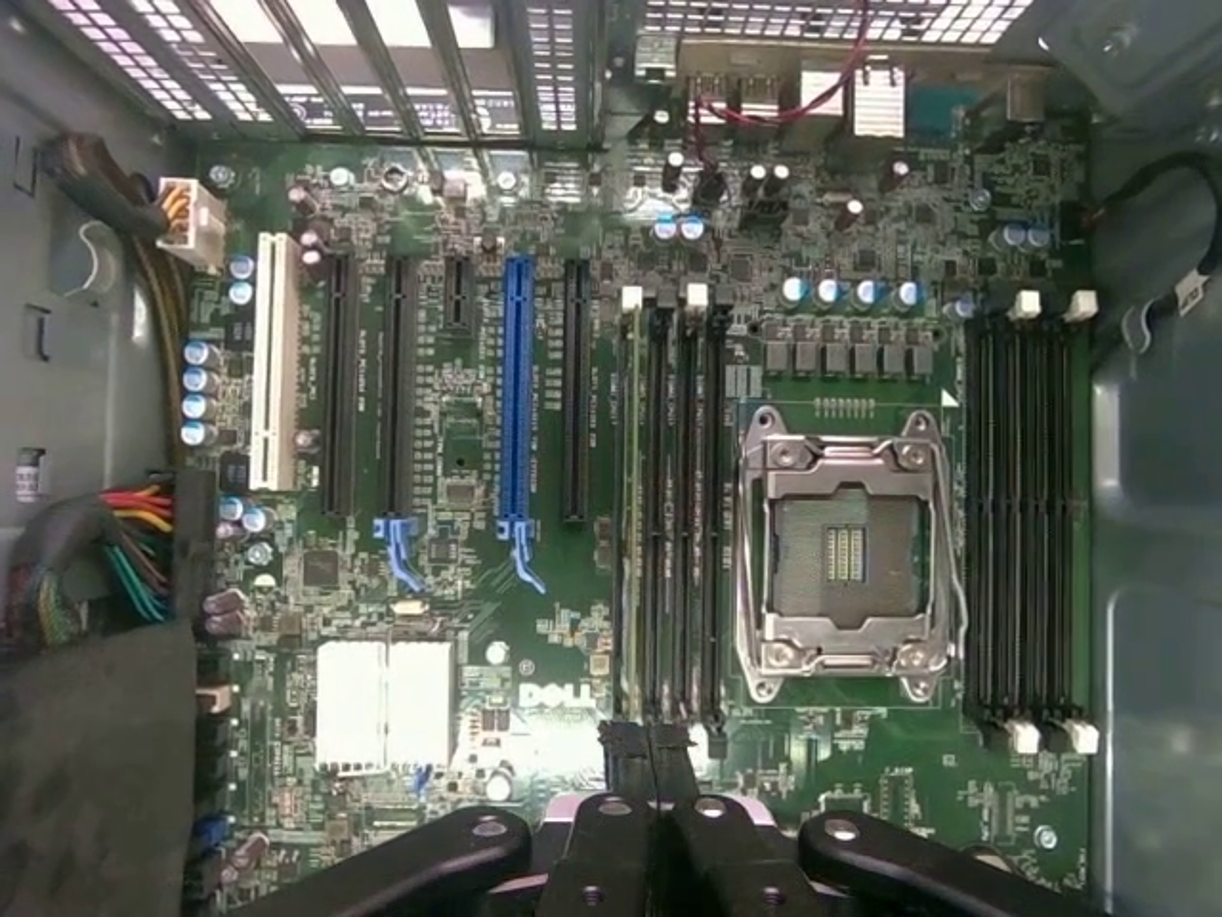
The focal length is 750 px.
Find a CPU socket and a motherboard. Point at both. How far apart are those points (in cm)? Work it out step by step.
CPU socket: at (846, 577), depth ≈ 26.4 cm
Motherboard: at (583, 440), depth ≈ 26.4 cm
Offset in the image plane ≈ 10.4 cm
Depth offset = 26.4 - 26.4 = 0.0 cm
Distance = √(offset in the image plane² + depth offset²) = √(10.4² + 0.0²) = 10.4 cm
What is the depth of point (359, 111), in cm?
24.8
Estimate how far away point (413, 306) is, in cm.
26.1
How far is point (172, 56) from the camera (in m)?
0.214
